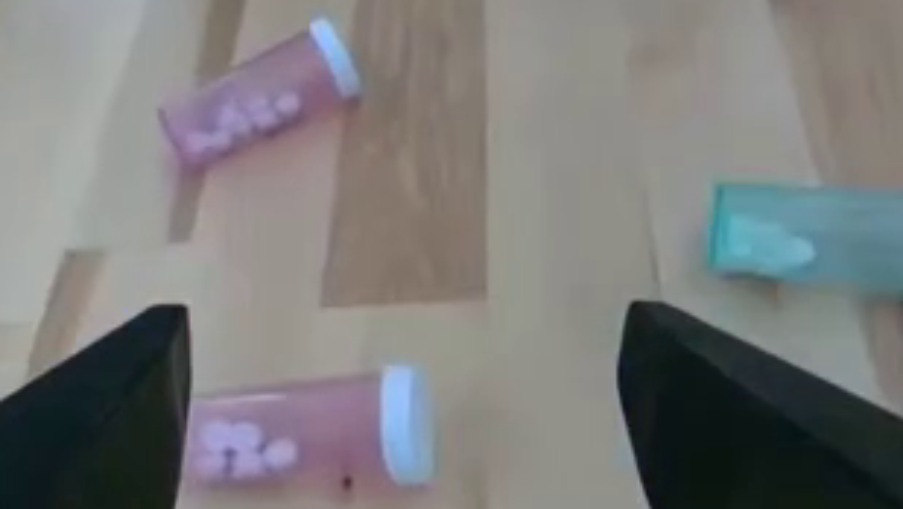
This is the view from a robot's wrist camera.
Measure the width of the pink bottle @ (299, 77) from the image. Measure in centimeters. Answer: Close to 2.5 cm.
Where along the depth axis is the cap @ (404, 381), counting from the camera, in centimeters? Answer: Somewhere near 21.7 cm.
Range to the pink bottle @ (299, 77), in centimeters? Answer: About 30.5 cm.
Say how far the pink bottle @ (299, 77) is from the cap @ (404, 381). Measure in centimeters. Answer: About 12.1 cm, straight-line.
